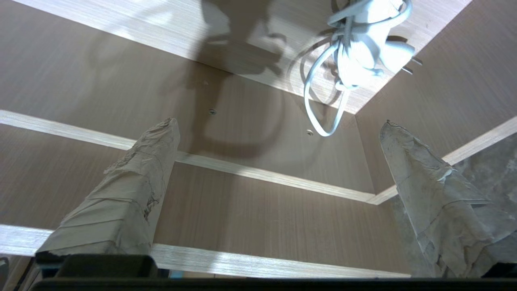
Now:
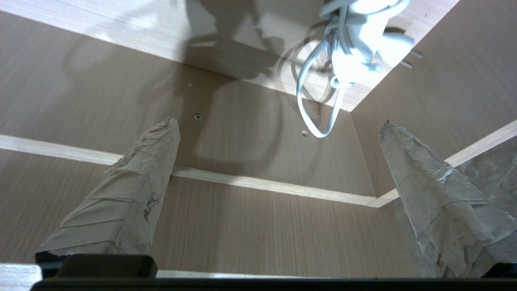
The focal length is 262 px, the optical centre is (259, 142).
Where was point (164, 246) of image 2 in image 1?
[179, 226]
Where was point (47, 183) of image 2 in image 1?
[78, 164]
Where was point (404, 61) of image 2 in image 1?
[406, 68]
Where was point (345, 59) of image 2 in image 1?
[349, 64]
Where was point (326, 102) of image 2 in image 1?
[331, 104]
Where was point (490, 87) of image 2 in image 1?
[482, 93]
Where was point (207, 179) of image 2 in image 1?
[218, 169]
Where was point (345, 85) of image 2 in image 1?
[349, 88]
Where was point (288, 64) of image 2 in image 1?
[297, 66]
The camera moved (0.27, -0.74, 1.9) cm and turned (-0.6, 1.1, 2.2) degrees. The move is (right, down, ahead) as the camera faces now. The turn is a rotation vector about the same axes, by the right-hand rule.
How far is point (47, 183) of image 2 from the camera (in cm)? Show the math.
In image 1: (78, 164)
Lens distortion: small
Without the rotation = (78, 164) rotated by (0.6, -1.1, -2.2) degrees = (72, 169)
Parallax in x = 72 - 47 = 25 px
Pixels from centre = 72 - 259 = -187 px
Depth = (focal length × move right - pixels from centre × move ahead) / parallax = (262 × 0.27 - (-187) × 1.9) / 25 = (70.74 - (-355.3)) / 25 = 426.04 / 25 = 17.0 cm
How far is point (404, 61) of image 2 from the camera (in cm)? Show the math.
In image 1: (406, 68)
Lens distortion: small
Without the rotation = (406, 68) rotated by (0.6, -1.1, -2.2) degrees = (397, 60)
Parallax in x = 397 - 404 = -7 px, too small to triangulate
Depth by eye ≈ 24.9 cm
